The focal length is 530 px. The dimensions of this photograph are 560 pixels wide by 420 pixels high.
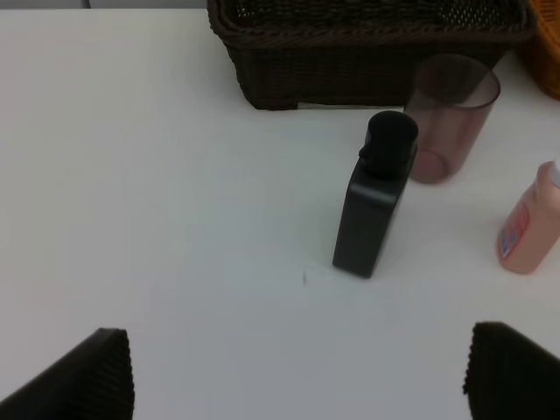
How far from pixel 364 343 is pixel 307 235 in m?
0.105

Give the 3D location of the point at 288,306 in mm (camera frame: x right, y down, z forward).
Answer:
(8, 78, 411)

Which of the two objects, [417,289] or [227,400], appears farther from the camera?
[417,289]

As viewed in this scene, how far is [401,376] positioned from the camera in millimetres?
378

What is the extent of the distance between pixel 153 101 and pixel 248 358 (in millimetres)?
302

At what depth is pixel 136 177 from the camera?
491mm

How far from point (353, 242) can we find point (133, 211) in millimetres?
196

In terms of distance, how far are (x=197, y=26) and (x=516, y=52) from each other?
382 mm

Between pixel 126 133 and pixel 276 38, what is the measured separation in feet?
0.585

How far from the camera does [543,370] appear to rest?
0.089 meters

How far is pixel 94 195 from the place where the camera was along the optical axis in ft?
1.558

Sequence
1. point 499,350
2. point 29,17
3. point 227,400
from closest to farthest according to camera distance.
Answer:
point 499,350, point 227,400, point 29,17

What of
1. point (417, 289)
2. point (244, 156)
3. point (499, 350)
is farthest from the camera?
point (244, 156)

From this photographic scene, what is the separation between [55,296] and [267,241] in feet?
0.556

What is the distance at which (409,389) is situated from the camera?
14.67 inches

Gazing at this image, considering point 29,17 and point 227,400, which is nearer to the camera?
point 227,400

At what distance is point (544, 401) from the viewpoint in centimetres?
8.8

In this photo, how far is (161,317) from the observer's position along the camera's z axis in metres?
0.401

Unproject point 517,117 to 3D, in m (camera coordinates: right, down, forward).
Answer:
(0.252, -0.093, 0.566)

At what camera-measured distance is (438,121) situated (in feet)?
1.420

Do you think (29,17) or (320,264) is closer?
(320,264)

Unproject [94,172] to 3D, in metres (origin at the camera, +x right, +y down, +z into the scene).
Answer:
(-0.169, -0.030, 0.493)

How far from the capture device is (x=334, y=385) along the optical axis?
372 millimetres
